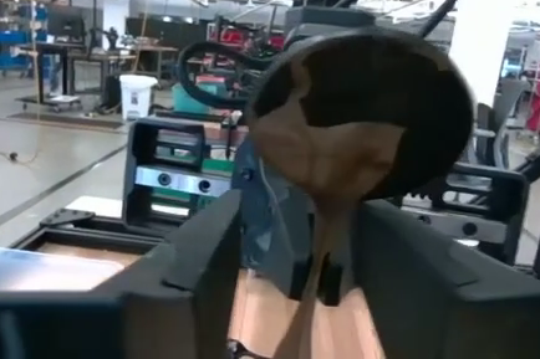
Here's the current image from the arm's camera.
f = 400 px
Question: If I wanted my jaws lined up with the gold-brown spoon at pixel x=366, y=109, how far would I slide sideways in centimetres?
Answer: right: 1.3

